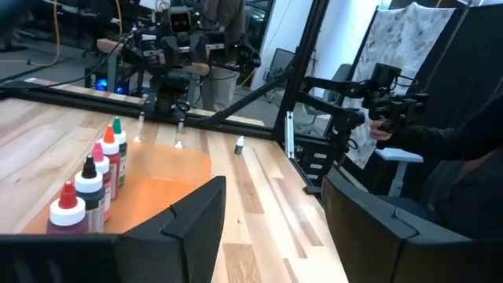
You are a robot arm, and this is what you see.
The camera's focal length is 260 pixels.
If a point cloud filter discards everything nearer than a cutoff distance, which of the white cap near (64, 217) or the red-labelled bottle near (108, 142) could survive while the other is cut?
the red-labelled bottle
If the camera focused exactly on the white cap near (64, 217), would the red-labelled bottle near (108, 142) be blurred because it lies behind the focus or in front of the focus?
behind the focus
In top-left-origin pixel coordinates, would checking whether the y of the red-labelled bottle near (108, 142) is below the y of the white cap near (64, 217) numerically return true?
yes
If the photo were flipped vertically, which side would the red-labelled bottle near (108, 142) be on, left or right?
left
